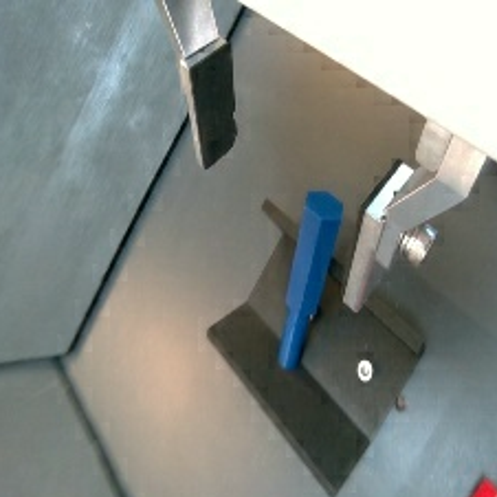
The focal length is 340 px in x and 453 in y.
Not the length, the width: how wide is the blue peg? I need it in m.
0.019 metres.
